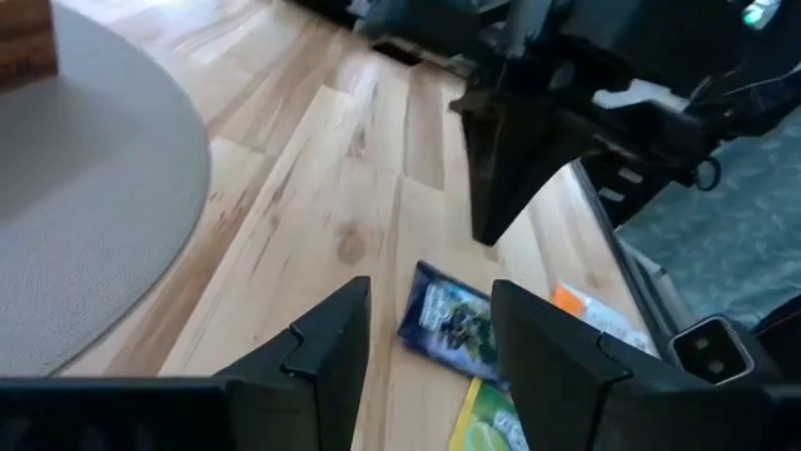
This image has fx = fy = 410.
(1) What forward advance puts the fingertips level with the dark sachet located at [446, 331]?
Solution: 10.1cm
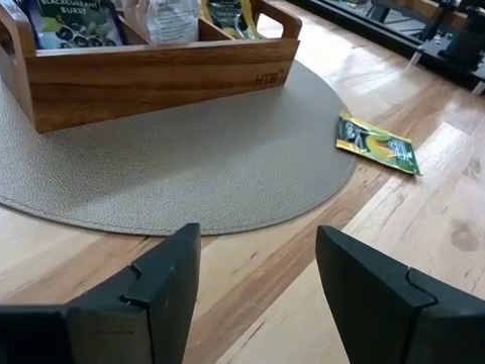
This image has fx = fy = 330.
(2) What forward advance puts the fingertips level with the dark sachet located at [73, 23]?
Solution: 14.8cm
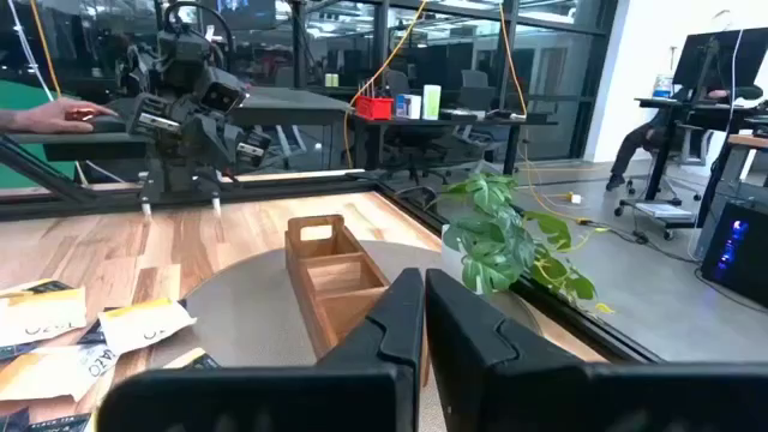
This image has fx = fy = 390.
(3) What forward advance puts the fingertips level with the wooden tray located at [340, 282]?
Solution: 28.9cm
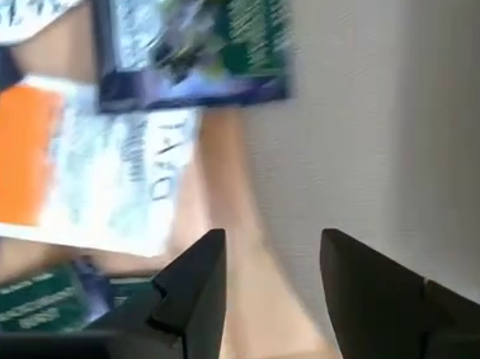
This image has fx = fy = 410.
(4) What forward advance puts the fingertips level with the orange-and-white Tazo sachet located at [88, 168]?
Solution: 6.4cm
